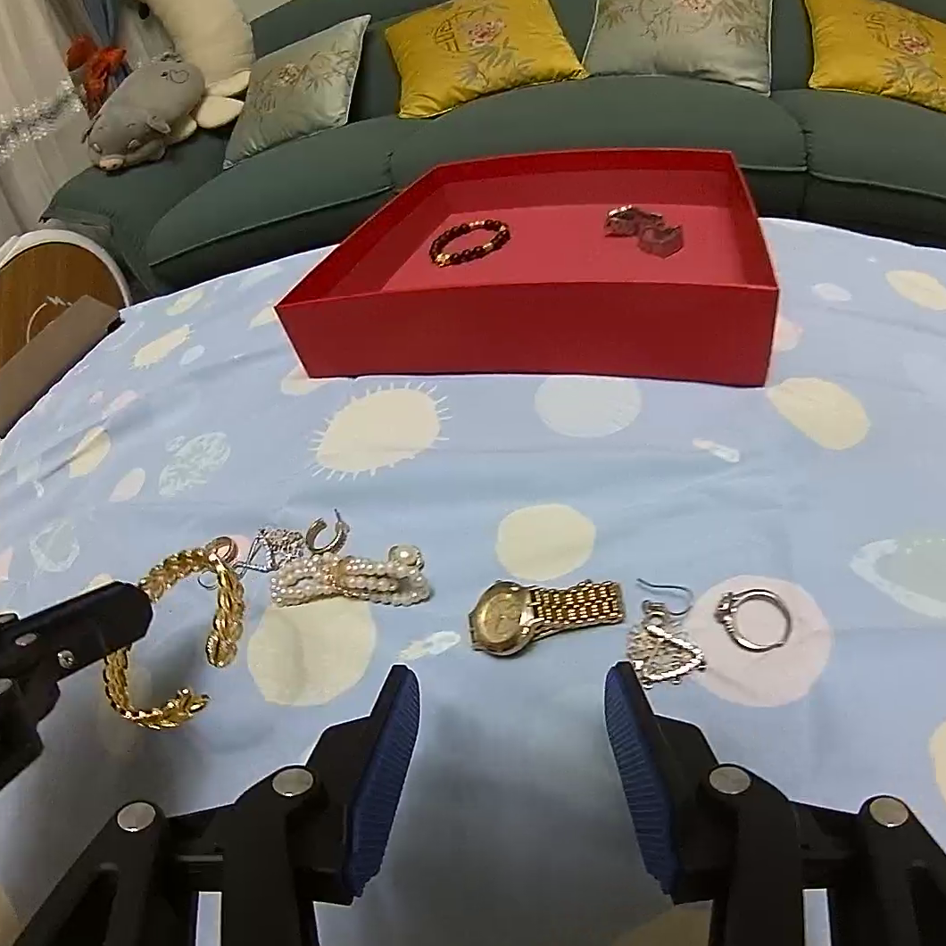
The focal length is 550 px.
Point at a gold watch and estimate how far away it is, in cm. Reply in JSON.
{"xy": [540, 612], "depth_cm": 16.3}
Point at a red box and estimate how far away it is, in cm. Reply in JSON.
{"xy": [535, 329], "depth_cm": 22.8}
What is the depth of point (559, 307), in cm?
21.6
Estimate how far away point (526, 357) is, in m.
0.243
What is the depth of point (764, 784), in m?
0.075
